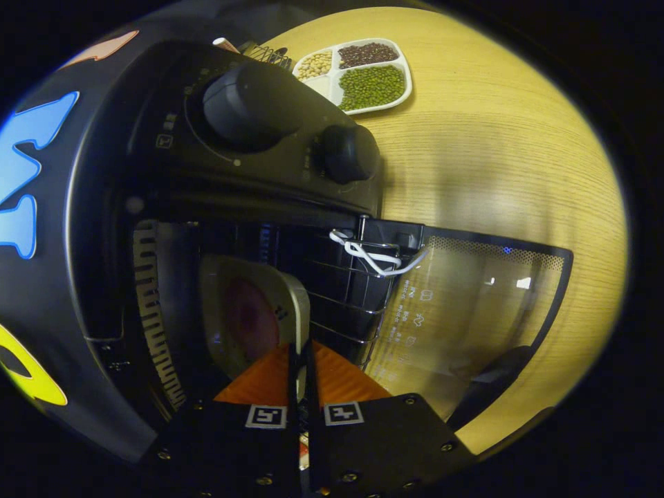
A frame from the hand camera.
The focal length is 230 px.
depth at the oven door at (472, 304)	13.3 cm.
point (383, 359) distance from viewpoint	17.8 cm.
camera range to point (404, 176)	16.7 cm.
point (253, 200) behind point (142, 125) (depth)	4.4 cm.
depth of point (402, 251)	13.3 cm.
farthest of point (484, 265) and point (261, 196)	Point (484, 265).
